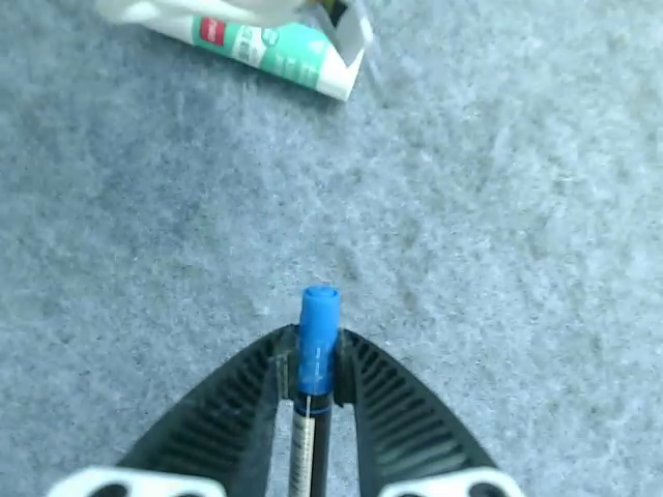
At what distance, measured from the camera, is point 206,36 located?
16.5 cm

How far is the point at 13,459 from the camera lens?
18.9 centimetres

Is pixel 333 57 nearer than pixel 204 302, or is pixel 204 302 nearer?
pixel 333 57

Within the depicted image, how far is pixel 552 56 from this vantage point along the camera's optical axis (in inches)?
7.47

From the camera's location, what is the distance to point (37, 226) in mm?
181

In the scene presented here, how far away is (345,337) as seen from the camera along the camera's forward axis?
12.1cm

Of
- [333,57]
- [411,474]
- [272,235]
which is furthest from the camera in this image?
[272,235]

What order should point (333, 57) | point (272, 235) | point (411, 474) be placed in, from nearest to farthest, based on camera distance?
1. point (411, 474)
2. point (333, 57)
3. point (272, 235)

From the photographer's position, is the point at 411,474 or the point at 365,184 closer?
the point at 411,474

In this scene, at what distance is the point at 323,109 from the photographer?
185mm

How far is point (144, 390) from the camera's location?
19.0cm

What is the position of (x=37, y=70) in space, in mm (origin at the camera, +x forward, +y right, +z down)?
(177, -116, -68)

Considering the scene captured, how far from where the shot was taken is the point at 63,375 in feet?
0.61

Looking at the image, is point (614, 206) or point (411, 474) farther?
point (614, 206)

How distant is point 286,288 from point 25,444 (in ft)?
0.41

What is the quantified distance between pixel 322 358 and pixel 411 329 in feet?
0.28

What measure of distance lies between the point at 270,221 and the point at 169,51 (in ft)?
0.24

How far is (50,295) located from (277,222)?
93 mm

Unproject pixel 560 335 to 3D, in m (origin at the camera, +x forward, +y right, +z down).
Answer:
(0.198, 0.092, 0.037)

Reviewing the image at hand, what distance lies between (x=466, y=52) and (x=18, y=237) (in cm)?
19.0

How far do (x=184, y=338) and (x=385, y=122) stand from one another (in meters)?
0.12

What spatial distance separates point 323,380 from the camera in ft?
0.38

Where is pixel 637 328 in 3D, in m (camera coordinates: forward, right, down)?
(0.200, 0.126, 0.034)
